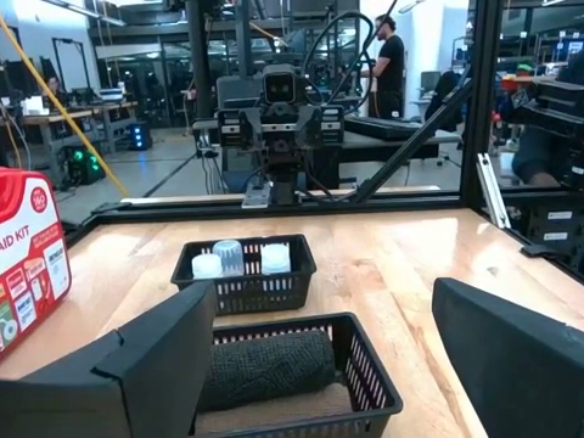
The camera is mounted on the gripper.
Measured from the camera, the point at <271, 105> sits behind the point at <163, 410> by 19.9 inches.
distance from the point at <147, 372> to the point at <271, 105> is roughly 21.5 inches
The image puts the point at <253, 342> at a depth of 12.8 inches.
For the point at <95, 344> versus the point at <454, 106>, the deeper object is the point at <454, 106>.
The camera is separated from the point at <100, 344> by 2.7 inches.
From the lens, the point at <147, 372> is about 2.6 inches away.
